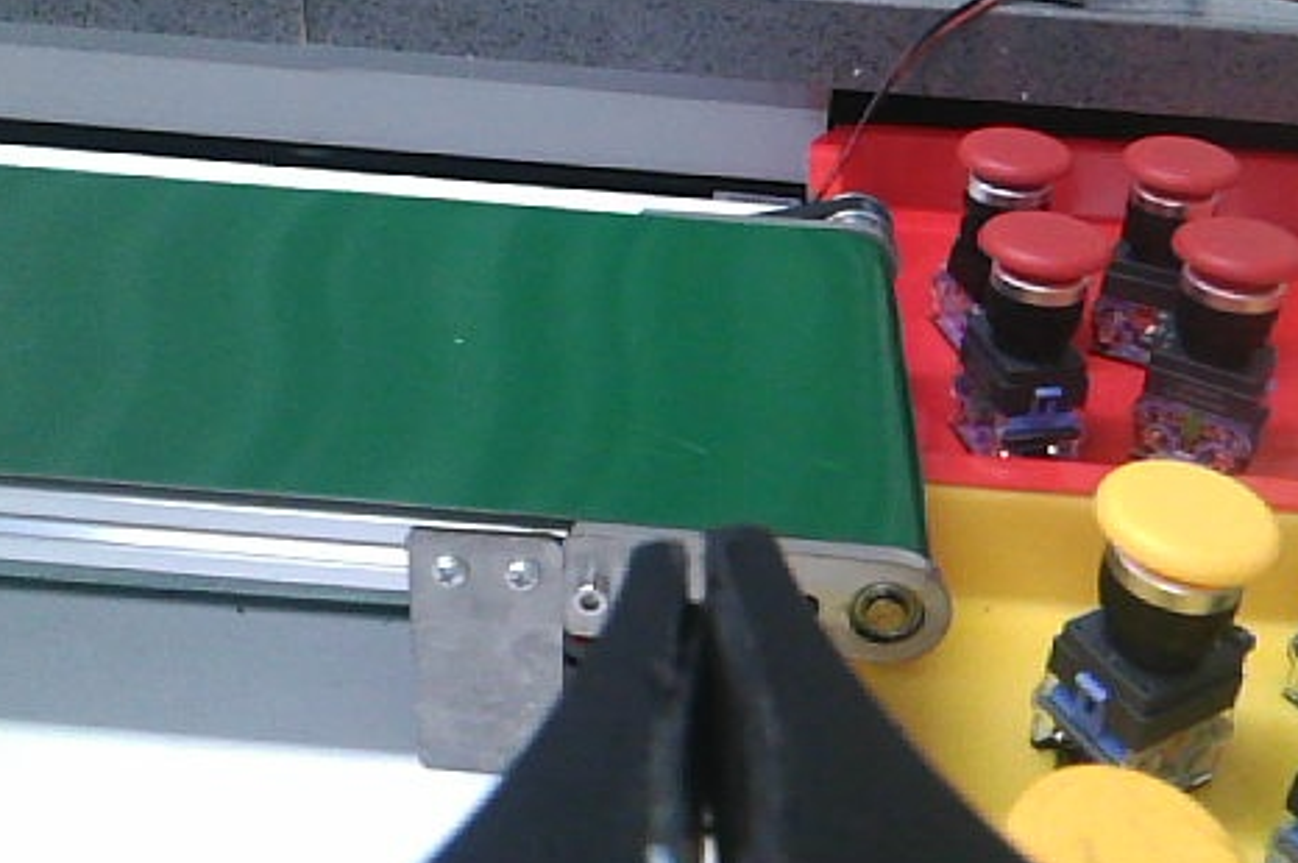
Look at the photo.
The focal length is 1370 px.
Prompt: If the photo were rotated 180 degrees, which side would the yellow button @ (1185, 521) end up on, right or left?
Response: left

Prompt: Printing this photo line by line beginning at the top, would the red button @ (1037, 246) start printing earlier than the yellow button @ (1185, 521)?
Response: yes

